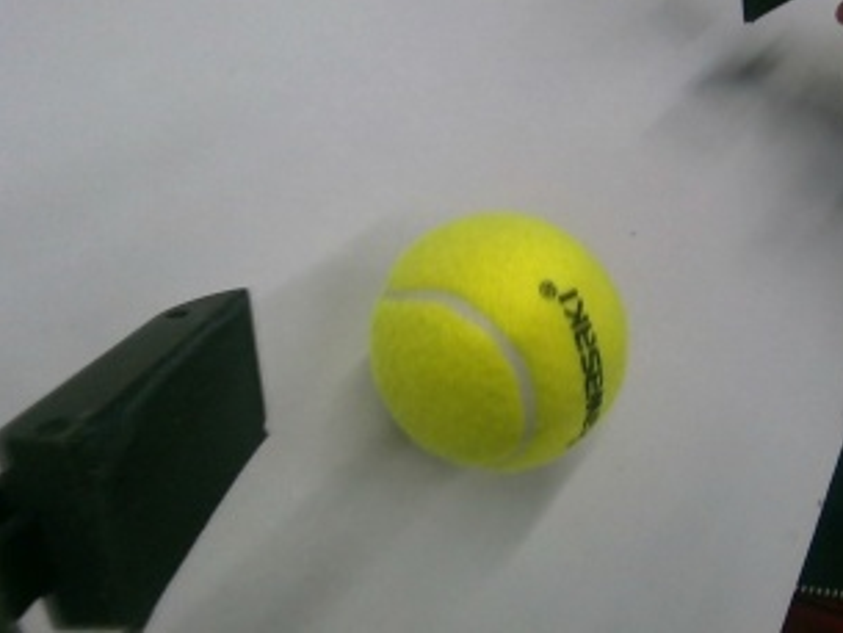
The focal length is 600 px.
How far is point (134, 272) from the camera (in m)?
0.17
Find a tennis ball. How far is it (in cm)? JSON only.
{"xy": [498, 330], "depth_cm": 12.8}
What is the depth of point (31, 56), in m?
0.19
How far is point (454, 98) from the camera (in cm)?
24.7
